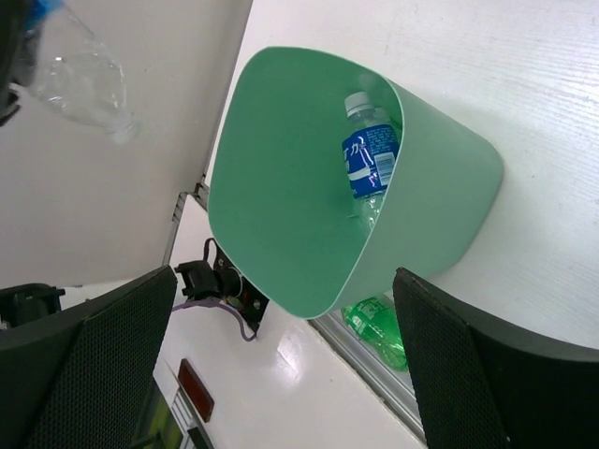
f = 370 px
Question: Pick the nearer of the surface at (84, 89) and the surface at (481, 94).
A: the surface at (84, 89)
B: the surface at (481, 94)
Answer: A

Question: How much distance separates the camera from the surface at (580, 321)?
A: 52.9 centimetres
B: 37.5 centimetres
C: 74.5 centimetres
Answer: B

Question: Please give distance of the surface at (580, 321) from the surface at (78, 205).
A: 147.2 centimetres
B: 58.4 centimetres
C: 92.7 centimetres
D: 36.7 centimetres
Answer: C

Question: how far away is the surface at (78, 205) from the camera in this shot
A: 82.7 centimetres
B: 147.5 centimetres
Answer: A

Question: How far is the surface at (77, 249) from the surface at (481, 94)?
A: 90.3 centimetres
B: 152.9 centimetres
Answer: A

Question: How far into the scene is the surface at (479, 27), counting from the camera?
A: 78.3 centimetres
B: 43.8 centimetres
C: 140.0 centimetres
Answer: B

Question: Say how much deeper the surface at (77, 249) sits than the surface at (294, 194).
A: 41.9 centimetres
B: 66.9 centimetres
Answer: A

